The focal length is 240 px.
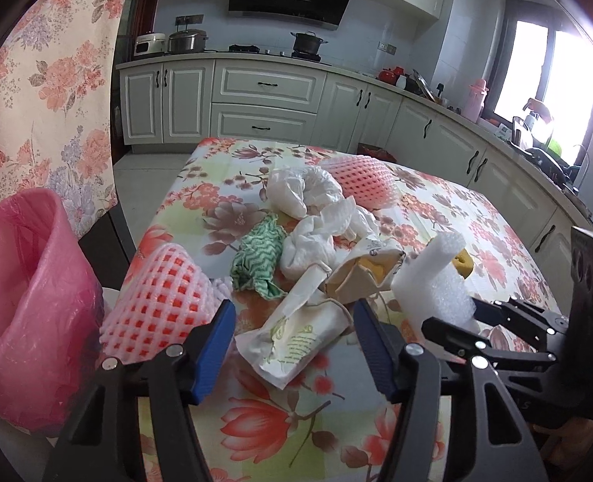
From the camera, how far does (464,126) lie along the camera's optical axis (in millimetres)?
871

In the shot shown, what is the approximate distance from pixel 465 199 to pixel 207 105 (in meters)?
1.599

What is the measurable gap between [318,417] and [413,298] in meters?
0.115

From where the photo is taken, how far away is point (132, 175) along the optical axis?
4.381 ft

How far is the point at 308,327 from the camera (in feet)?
0.535

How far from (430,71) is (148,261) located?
214.1cm

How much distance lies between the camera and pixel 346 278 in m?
0.193

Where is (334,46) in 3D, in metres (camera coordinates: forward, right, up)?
(1.503, 0.325, 1.664)

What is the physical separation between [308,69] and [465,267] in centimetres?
154.8

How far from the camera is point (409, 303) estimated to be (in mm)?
167

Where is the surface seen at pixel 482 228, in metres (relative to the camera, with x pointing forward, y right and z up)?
(0.405, 0.411, 0.029)

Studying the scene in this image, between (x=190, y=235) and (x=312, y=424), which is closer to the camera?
(x=312, y=424)

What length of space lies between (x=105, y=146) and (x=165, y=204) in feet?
1.327

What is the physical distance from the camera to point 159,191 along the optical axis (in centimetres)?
125.6

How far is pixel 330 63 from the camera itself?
161.2 cm

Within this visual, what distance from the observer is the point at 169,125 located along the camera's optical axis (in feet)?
4.668

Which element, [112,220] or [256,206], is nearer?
[256,206]

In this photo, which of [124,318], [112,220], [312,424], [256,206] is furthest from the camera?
[112,220]

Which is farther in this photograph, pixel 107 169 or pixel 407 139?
pixel 407 139

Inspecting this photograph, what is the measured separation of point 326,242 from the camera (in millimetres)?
207

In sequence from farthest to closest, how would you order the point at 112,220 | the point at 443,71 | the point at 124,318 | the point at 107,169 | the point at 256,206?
1. the point at 443,71
2. the point at 112,220
3. the point at 107,169
4. the point at 256,206
5. the point at 124,318

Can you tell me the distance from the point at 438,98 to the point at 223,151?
68.64 inches

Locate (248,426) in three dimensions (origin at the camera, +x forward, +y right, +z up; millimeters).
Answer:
(125, -33, -129)
